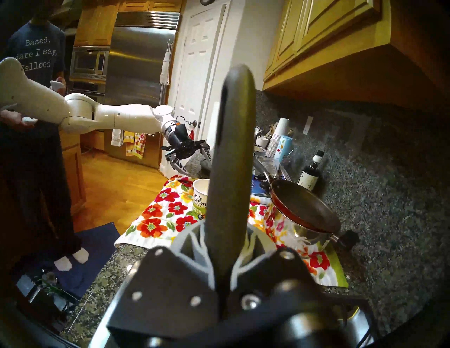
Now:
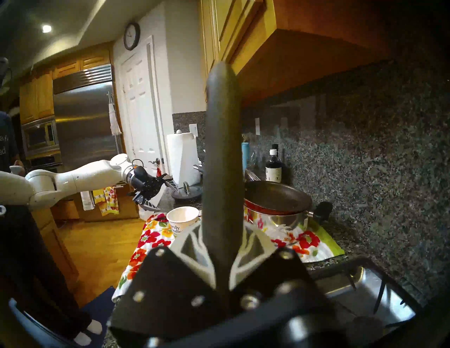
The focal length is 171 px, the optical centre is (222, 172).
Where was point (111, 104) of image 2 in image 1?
[168, 53]
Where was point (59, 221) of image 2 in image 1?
[84, 147]
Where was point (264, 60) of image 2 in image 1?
[356, 64]
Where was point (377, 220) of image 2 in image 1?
[391, 269]
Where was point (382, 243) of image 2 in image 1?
[384, 292]
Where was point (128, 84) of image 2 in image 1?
[190, 38]
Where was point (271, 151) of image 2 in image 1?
[315, 157]
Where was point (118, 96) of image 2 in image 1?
[177, 47]
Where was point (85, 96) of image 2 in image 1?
[145, 37]
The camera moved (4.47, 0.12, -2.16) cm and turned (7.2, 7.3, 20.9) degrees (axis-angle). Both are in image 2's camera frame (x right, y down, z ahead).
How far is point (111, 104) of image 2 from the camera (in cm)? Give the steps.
Match in image 1: (168, 53)
Lens distortion: too large to triangulate
Estimated depth ≈ 194.5 cm
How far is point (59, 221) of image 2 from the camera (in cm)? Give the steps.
Match in image 1: (84, 147)
Lens distortion: too large to triangulate
Estimated depth ≈ 221.5 cm
